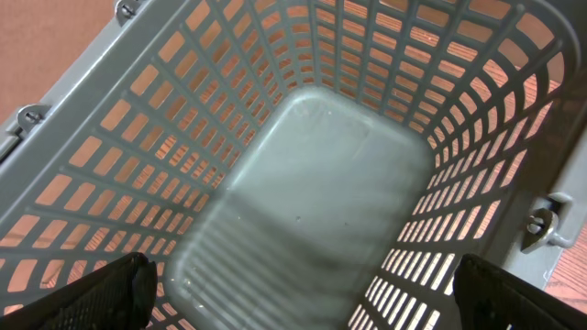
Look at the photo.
What depth does the camera see the grey basket at (312, 183) at in cm?
41.0

How far away from the viewer does the point at (66, 231) sit in cm?
23.5

What's the range from the camera to the point at (379, 127) in cm?
41.9

is the point at (334, 175) further away than 100 cm from cam
Reply YES or NO.
NO

camera to the point at (477, 119) distance pls
Give it in cm.
28.0

From the viewpoint of this shot, is the point at (344, 241) under 20 cm away? Reply YES or NO.
NO

Find the distance between the point at (147, 217) and the camera. Give it in cm.
32.0

